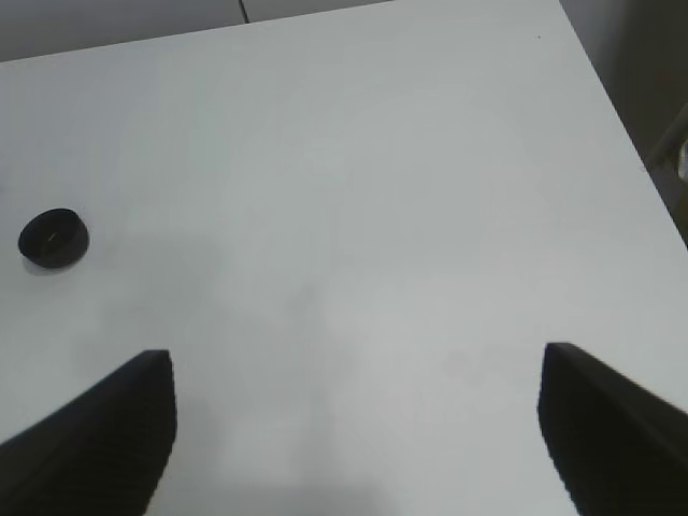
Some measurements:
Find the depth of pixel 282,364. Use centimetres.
About 38.6 centimetres.
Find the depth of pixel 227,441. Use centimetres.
Close to 35.4 centimetres.
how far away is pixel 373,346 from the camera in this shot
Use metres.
Somewhere near 0.389 metres.
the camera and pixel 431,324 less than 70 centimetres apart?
Yes.
